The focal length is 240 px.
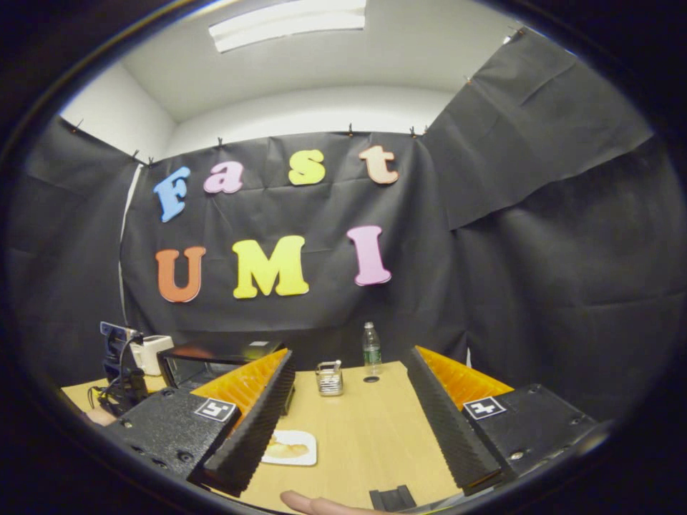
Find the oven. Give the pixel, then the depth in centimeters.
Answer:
(218, 361), 44.1 centimeters

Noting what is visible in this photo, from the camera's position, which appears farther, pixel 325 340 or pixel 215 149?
pixel 215 149

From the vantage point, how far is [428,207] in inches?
43.32

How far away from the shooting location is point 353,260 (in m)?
1.055

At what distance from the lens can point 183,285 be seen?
3.159 ft

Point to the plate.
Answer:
(292, 448)

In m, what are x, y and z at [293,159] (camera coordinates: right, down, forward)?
(-0.294, -0.641, 1.202)

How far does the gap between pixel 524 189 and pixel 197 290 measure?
1460 mm

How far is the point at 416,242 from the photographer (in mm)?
1079

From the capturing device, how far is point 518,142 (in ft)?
1.748

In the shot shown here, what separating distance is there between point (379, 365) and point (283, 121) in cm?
206.5

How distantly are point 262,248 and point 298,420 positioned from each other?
2.828ft

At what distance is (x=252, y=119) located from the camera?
161.7 cm

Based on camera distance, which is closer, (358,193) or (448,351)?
(448,351)

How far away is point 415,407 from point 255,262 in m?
0.945

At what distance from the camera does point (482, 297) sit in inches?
32.41

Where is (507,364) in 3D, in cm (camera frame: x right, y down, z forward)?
(62.4, 46.2, 62.4)

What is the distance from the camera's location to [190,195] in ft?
3.615
